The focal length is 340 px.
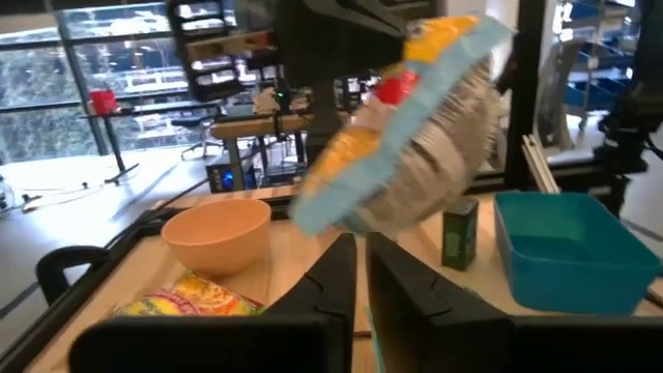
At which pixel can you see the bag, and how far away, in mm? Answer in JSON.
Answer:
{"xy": [409, 128], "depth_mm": 140}

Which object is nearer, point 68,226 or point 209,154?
point 68,226

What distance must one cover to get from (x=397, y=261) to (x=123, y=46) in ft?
16.796

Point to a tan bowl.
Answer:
[219, 233]

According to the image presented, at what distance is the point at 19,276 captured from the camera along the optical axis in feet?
7.365

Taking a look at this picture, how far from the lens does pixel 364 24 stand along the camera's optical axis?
0.545ft

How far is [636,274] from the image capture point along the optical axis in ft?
1.002

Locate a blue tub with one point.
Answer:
(575,254)

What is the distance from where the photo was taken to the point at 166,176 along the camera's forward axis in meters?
4.028

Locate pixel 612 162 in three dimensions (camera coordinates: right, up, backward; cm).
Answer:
(57.2, 5.7, -68.0)

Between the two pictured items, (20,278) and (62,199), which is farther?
(62,199)

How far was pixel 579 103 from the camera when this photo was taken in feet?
11.565

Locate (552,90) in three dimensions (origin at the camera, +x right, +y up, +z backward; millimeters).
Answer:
(1271, 576, -1928)

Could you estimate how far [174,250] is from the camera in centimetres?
43.2

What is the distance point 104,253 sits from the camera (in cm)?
50.9

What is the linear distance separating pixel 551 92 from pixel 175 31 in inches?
88.77

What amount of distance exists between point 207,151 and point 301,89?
15.570 ft

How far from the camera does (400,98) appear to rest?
5.67 inches

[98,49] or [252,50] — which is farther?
[98,49]

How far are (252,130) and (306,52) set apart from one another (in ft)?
5.673
